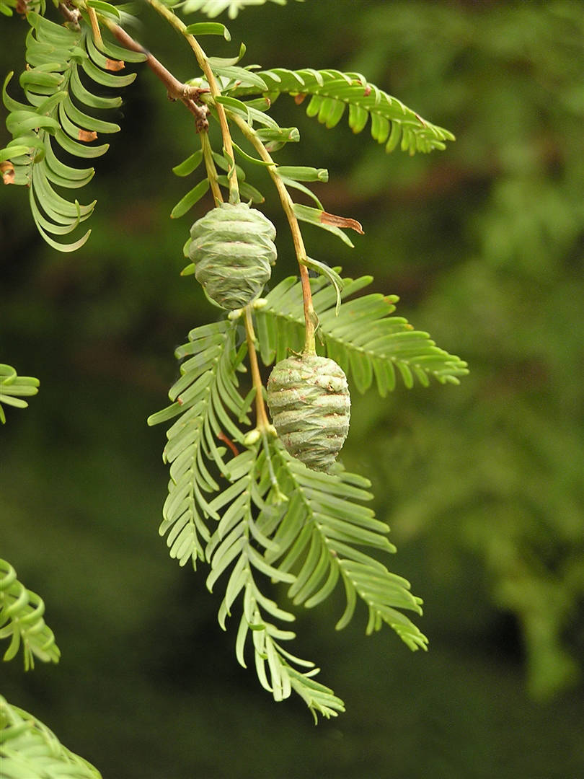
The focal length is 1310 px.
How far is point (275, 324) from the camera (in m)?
0.254
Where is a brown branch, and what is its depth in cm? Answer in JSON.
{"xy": [167, 78], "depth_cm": 21.9}
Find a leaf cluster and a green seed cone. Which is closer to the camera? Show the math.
Leaf cluster: at (276, 486), depth ≈ 23.9 cm
Green seed cone: at (310, 408), depth ≈ 21.4 cm
Compare the depths: 21.4 < 23.9
Closer: green seed cone
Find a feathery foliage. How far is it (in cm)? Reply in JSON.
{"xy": [200, 435], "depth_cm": 23.5}
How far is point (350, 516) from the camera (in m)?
0.250
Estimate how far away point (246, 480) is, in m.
0.243
